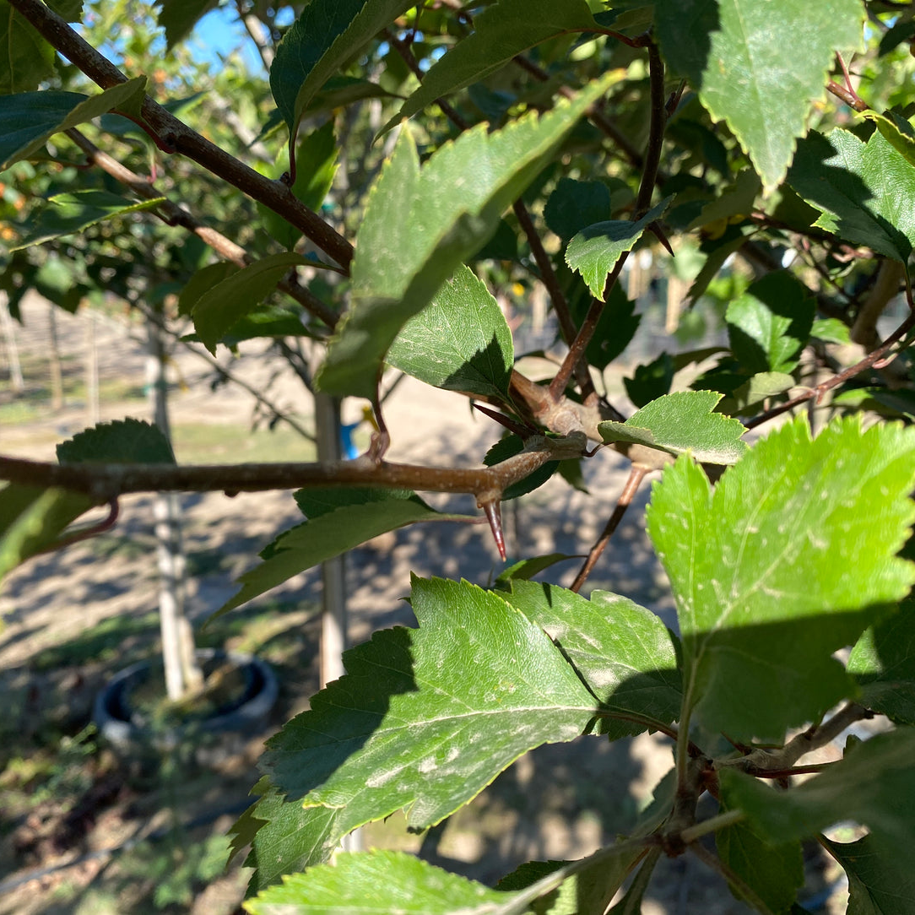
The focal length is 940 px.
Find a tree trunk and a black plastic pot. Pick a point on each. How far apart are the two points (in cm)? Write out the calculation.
Tree trunk: at (170, 548), depth ≈ 224.6 cm
Black plastic pot: at (194, 732), depth ≈ 217.8 cm
Offset in the image plane ≈ 42.9 cm
Depth offset = 224.6 - 217.8 = 6.8 cm
Total distance = sqrt(offset in the image plane^2 + depth offset^2) = sqrt(42.9^2 + 6.8^2) = 43.4 cm
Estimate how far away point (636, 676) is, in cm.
58.9
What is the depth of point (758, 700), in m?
0.47
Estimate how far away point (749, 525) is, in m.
0.48
